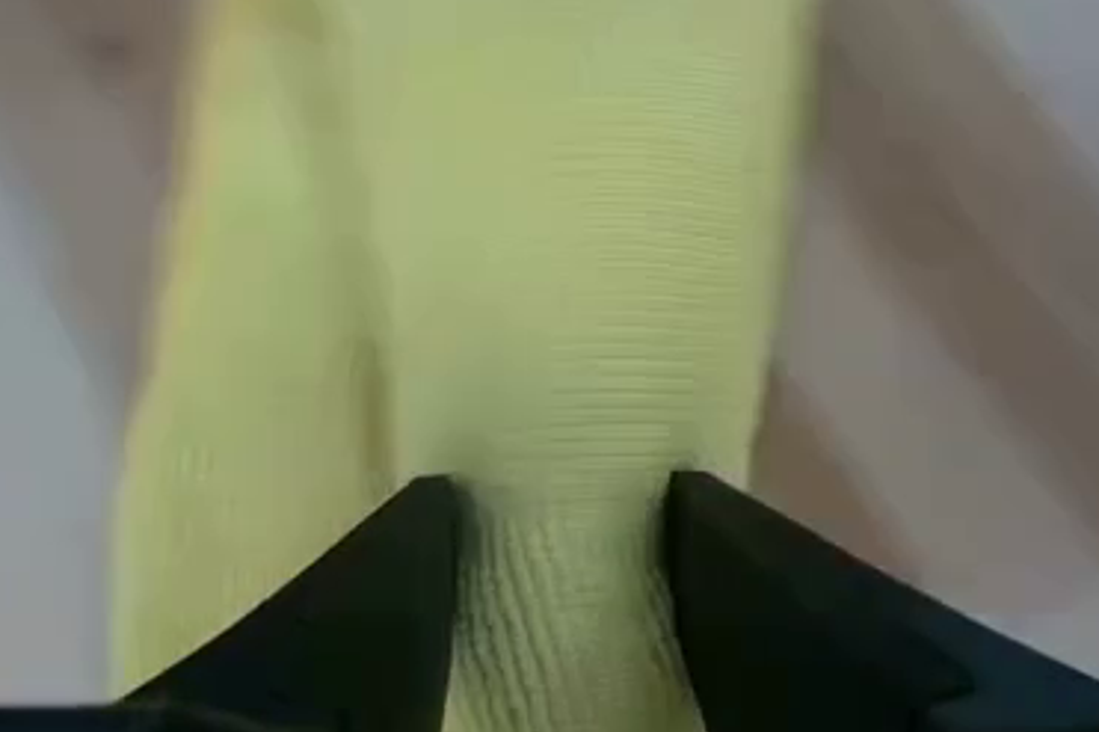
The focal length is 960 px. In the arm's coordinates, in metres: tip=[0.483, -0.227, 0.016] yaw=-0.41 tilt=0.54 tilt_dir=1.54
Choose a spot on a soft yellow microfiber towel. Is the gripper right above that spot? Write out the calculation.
Soft yellow microfiber towel: pixel (472, 285)
Going straight down, the gripper lands at: (553, 517)
Offset right in the image: about -0.008 m
Offset up in the image: about 0.025 m
Image right, in the arm's axes = (cos(yaw), sin(yaw)) = (cos(-0.41), sin(-0.41)) = (0.917, -0.399)
Image up, in the arm's axes = (-sin(yaw), cos(yaw)) = (0.399, 0.917)
Move = offset right * image right + offset up * image up = -0.008 * (0.917, -0.399) + 0.025 * (0.399, 0.917) = (0.003, 0.026) m
Goal = tip + move = (0.483, -0.227) + (0.003, 0.026) = (0.486, -0.201) m
Length of the move = sqrt(0.003^2 + 0.026^2) = 0.026 m
Lined up (within 0.02 m)? 0.026 >= 0.02, so no
